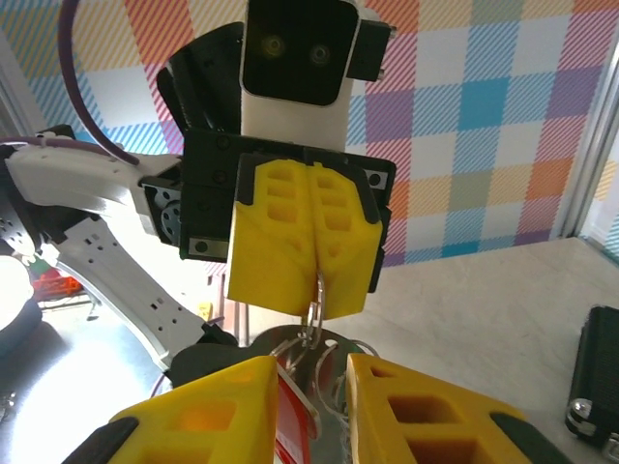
[INFO] lens-to-spot at (185, 418) distance: 7.0 centimetres
[INFO] point-to-point distance the spot at (576, 362)–the spot at (188, 285): 68.2 centimetres
[INFO] closer to viewer the spot at (316, 144) vs the spot at (576, 362): The spot at (316, 144)
[INFO] lens-to-spot at (188, 285) distance: 79.8 centimetres
[INFO] the spot at (265, 99) → the spot at (316, 144) length: 3.5 centimetres
[INFO] the spot at (265, 99) depth from viewpoint: 16.5 centimetres
[INFO] the spot at (500, 43) z distance from camera: 63.4 centimetres
